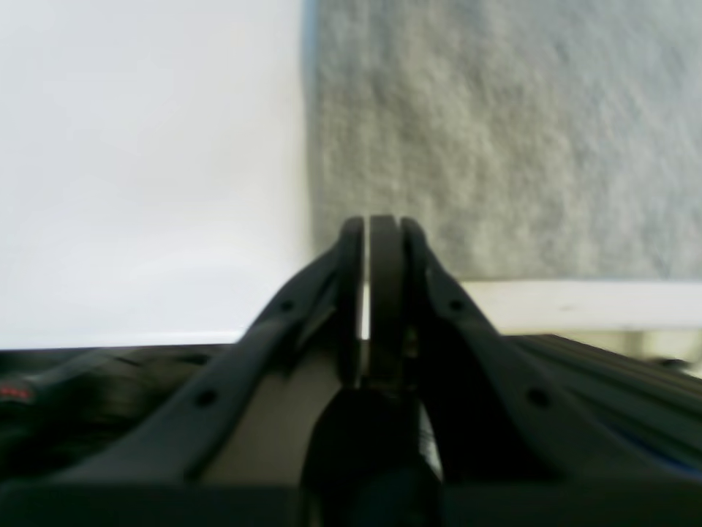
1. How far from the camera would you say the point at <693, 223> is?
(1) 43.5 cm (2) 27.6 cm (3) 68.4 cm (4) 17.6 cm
4
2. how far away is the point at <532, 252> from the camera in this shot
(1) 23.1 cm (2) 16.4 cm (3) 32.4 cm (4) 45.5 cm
2
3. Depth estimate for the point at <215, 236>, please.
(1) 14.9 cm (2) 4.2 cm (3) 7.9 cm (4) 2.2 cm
1
